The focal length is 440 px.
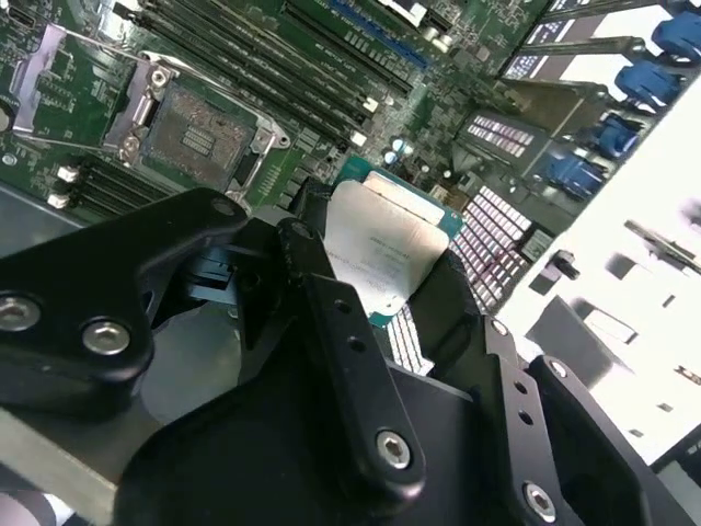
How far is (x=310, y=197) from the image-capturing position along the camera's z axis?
5.52 inches

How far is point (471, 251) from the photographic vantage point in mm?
240

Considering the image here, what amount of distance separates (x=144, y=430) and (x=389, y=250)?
0.100 metres

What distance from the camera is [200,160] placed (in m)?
0.286

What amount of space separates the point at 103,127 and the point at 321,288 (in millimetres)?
256

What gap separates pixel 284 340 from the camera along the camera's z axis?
0.303 feet

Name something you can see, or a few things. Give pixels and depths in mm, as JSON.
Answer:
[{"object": "cpu", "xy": [383, 258], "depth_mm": 150}]

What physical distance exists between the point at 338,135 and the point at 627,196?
0.589 feet

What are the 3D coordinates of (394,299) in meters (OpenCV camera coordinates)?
(0.017, 0.015, 0.159)

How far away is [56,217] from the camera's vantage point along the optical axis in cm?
29.0

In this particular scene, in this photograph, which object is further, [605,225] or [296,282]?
[605,225]

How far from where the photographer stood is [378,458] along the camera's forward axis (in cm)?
6.1

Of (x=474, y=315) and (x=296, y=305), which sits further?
(x=474, y=315)

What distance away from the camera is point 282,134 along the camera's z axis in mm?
283

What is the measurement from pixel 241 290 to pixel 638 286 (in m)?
0.358

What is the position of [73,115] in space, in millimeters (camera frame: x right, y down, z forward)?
(-174, -91, 272)

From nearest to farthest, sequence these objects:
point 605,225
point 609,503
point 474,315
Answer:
point 609,503 → point 474,315 → point 605,225

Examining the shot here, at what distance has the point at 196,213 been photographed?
10.0 cm
